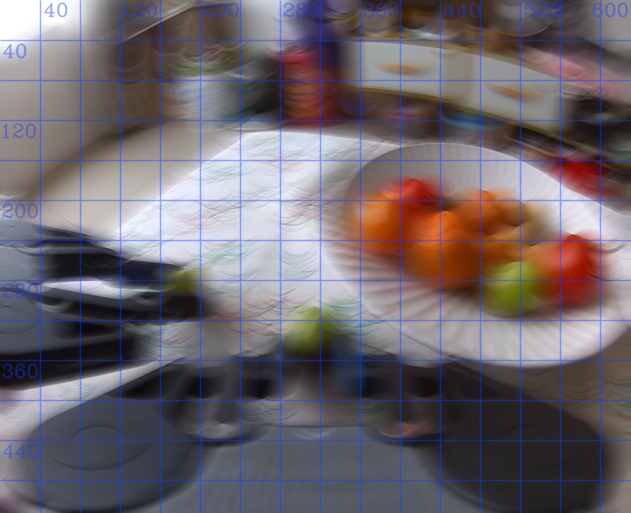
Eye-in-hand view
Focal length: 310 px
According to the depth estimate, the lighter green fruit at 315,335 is 13.4 centimetres from the camera.
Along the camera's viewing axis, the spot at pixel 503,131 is 88.2 centimetres out.
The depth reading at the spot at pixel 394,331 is 16.8 centimetres.
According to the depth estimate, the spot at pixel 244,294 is 20.0 centimetres from the camera.
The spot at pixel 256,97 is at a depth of 146.9 centimetres.
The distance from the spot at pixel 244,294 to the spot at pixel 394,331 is 9.8 centimetres.
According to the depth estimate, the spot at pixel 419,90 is 92.8 centimetres from the camera.
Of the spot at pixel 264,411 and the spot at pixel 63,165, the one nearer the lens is the spot at pixel 264,411.
